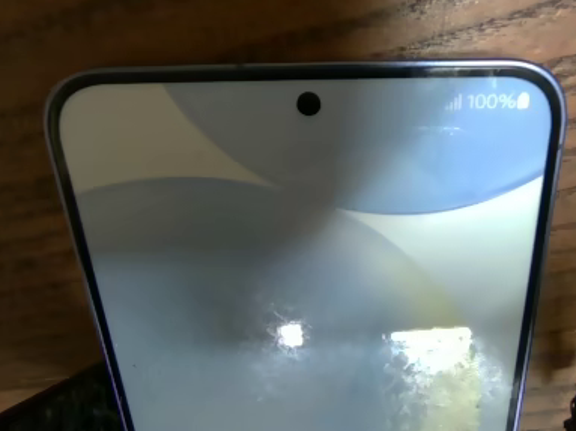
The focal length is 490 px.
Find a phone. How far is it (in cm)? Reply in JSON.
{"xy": [309, 200], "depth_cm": 7.6}
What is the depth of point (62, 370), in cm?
9.4
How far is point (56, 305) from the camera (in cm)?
8.9
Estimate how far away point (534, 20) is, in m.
0.076
